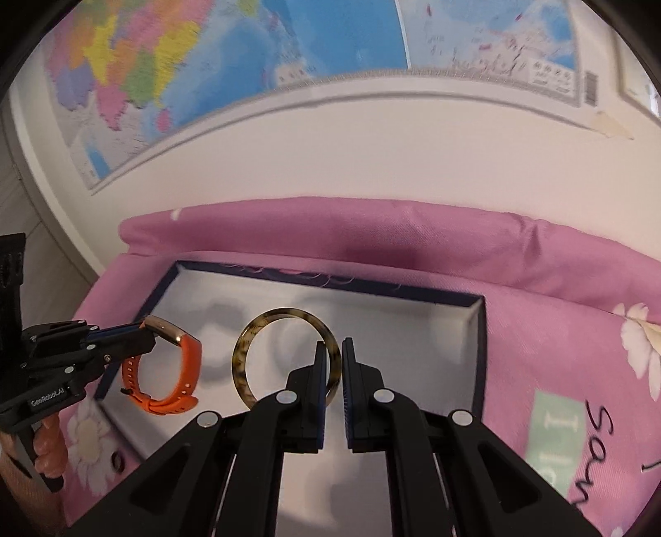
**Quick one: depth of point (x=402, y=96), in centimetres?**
Approximately 14.1 centimetres

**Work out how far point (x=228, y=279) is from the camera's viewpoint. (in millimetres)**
Approximately 230 millimetres

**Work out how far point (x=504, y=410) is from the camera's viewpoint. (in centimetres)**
Approximately 11.8 centimetres

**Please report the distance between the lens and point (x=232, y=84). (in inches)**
Approximately 6.4 inches

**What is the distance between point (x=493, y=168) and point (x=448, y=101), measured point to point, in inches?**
Approximately 2.5 inches

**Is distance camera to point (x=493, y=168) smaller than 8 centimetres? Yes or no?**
No

